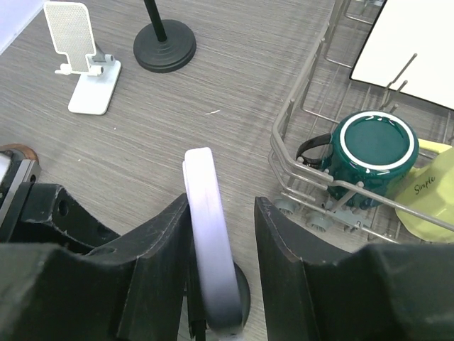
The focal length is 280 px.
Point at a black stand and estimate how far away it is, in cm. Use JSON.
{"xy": [164, 44], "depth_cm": 47.7}
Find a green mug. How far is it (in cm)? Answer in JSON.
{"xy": [372, 150], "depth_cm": 27.3}
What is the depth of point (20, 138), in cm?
44.6
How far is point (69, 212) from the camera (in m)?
0.136
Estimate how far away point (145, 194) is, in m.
0.400
